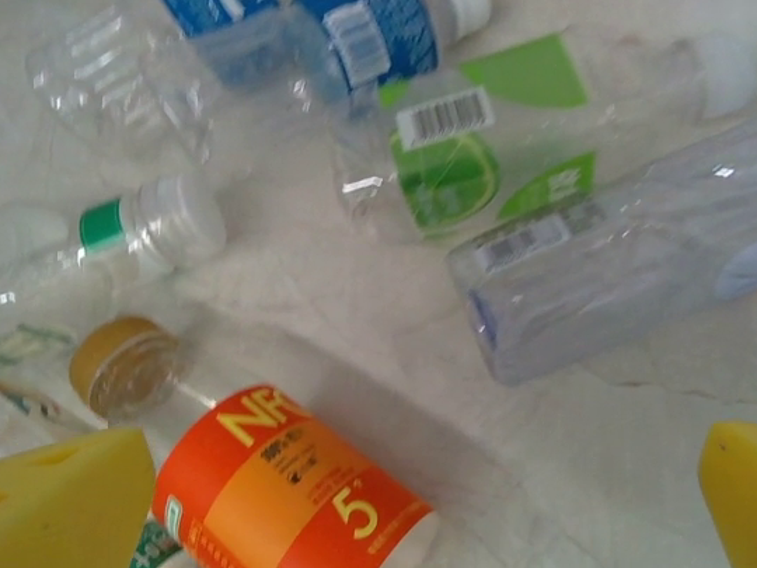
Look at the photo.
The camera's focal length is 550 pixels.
**Does nudging the gold cap seen at (122, 359) toward the left edge of the picture mean closing in on the green label seen at (492, 139) sideways?**
no

**Suppose a half-photo thumbnail must include the gold cap seen at (122, 359). Which half, left or right, should it show?**
left

**Rejecting the object shown higher in the frame, which of the green label seen at (492, 139) or the gold cap seen at (122, 359) would be chosen?**
the gold cap

**In a coordinate system for this image where y increases upward, would the green label seen at (492, 139) get a higher y value than the gold cap seen at (122, 359)?**
yes

